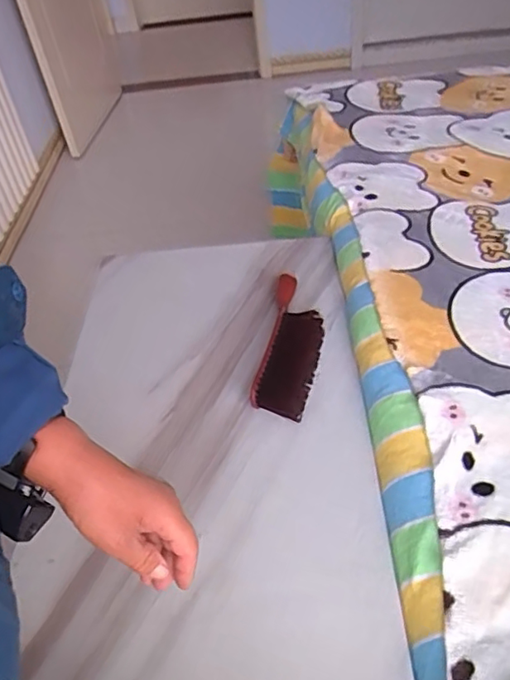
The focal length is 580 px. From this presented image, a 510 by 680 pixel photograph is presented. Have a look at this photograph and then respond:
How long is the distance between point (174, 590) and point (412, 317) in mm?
444

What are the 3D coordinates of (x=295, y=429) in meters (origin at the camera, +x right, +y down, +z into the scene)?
(0.050, 0.110, 0.694)

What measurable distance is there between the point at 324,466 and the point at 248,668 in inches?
8.98

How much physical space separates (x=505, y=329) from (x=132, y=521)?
55.3cm

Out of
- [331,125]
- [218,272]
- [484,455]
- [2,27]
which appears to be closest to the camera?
[484,455]

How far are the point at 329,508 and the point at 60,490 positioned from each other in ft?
1.03

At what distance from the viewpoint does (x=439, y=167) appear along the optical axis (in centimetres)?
106.3

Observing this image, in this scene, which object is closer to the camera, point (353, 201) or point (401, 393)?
point (401, 393)

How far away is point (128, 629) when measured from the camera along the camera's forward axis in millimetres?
521

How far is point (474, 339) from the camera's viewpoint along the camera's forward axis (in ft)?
2.38

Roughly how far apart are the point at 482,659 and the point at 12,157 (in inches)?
94.70

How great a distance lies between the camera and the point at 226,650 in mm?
504

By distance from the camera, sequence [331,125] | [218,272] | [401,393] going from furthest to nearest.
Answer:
[331,125], [218,272], [401,393]

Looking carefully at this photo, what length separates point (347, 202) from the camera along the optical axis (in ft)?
3.24

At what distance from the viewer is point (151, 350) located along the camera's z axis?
846 mm

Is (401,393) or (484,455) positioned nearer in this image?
(484,455)

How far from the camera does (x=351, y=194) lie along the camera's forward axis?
3.300ft

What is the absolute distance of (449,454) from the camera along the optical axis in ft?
1.93

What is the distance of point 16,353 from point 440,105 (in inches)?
45.81

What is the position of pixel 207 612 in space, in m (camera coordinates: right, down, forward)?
(-0.045, 0.260, 0.530)

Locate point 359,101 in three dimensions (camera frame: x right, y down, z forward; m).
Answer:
(0.230, -0.513, 1.315)

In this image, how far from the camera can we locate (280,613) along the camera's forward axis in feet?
1.72

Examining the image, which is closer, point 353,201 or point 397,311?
point 397,311
